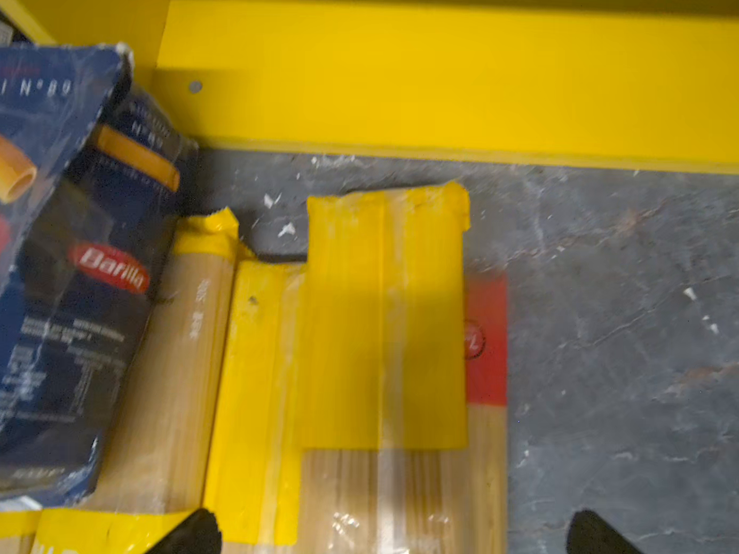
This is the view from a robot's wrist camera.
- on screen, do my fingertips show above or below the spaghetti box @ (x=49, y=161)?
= below
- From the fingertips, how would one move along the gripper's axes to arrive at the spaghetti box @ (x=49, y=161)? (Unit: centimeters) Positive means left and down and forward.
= [+15.0, -7.5, +11.0]
